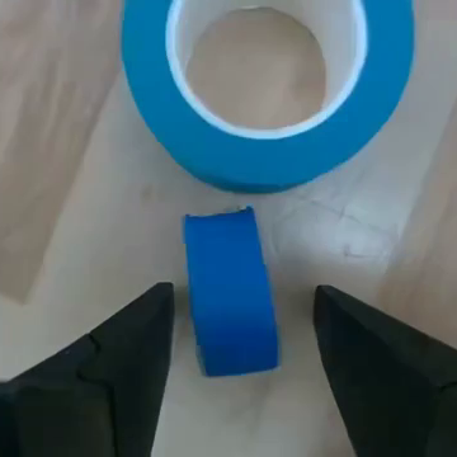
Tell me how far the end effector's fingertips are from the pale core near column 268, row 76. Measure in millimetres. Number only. 58
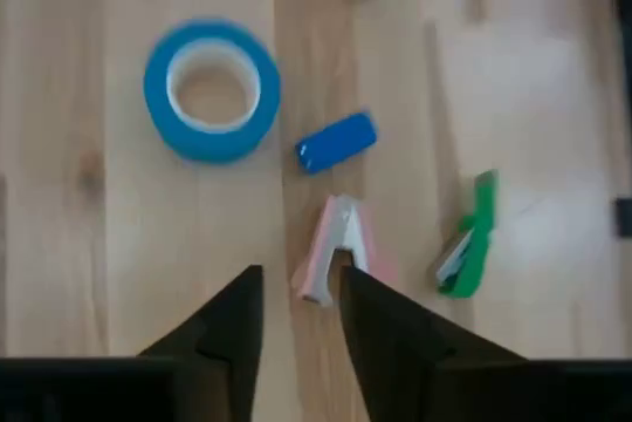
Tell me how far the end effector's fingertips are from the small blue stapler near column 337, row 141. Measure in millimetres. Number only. 94
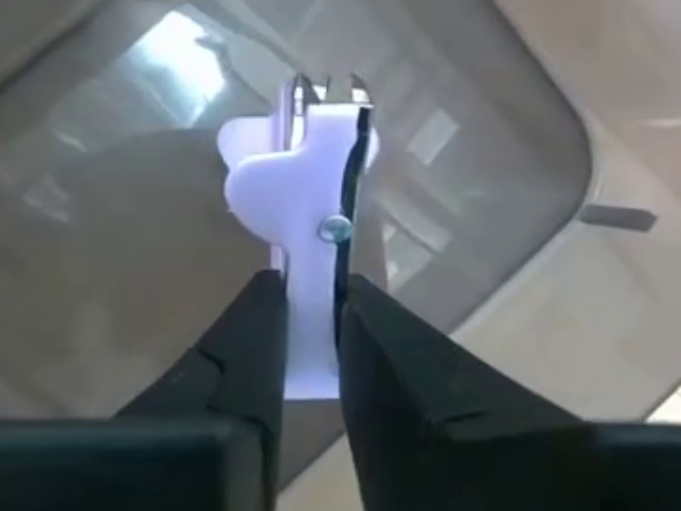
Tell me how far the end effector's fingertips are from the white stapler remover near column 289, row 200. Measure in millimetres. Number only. 19
